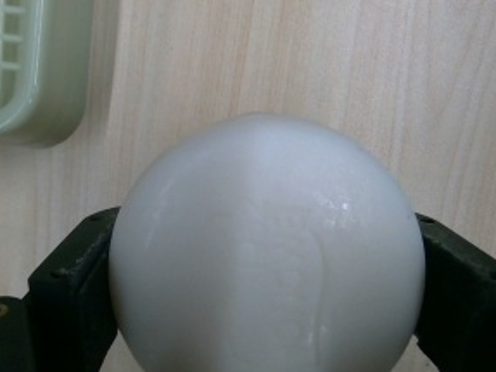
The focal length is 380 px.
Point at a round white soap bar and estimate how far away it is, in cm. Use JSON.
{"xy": [267, 263], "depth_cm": 6.7}
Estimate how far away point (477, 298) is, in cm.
6.7
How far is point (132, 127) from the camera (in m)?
0.152
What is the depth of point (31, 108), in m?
0.120
